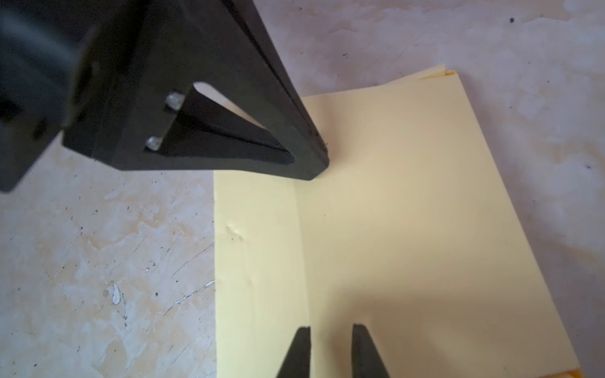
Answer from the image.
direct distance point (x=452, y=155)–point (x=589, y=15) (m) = 0.162
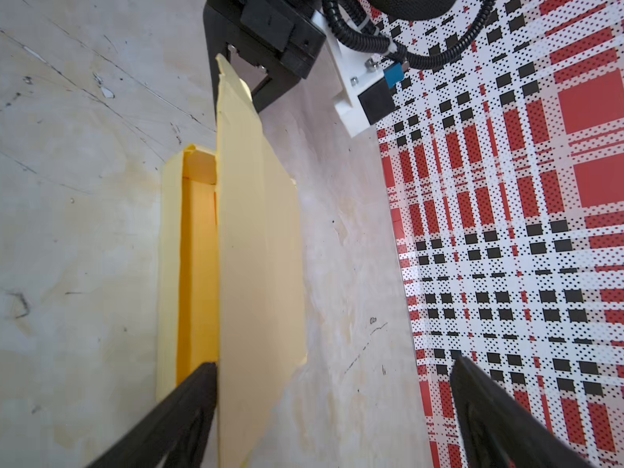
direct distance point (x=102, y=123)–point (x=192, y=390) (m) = 0.175
